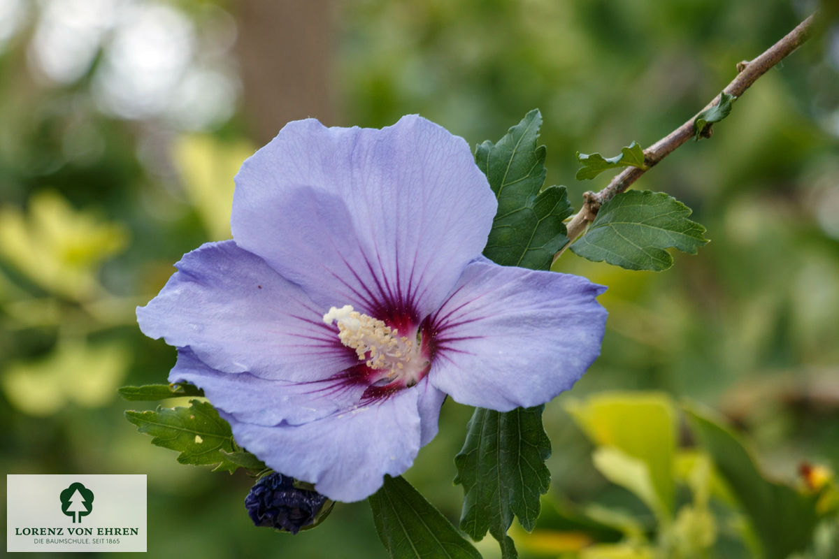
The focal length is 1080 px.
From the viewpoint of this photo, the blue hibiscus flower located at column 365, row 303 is 9.5 inches away.
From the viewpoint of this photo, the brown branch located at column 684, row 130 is 8.4 inches away.
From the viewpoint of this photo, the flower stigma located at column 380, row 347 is 9.2 inches away.
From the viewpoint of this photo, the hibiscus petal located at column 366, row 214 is 8.9 inches away.
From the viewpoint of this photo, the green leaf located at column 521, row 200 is 8.8 inches away.
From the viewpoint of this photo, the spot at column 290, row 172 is 8.8 inches away.
